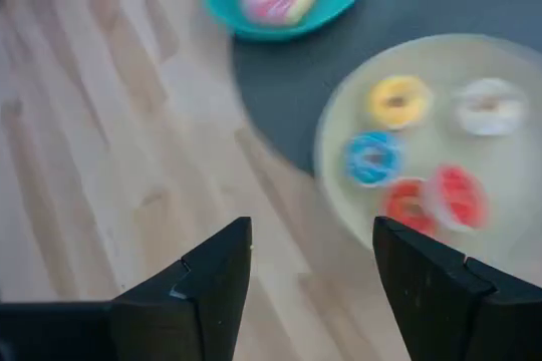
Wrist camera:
Hey, is the blue donut seen at (x=373, y=155) within 3 inches of your fingertips right now? (yes/no)
No

Is the gripper's aim off the yellow donut seen at (x=397, y=98) by no more than 2 inches? (yes/no)
No

Where's the beige plate seen at (x=523, y=163) relative to the claw, left or right?
right

Tell me how much farther the gripper must advance to line up with the yellow donut seen at (x=397, y=98). (in inches) Just the number.
7.4

Tell me the along-axis distance from the gripper's tips to the beige plate seen at (x=523, y=163). (in inches) Just the number.
5.8

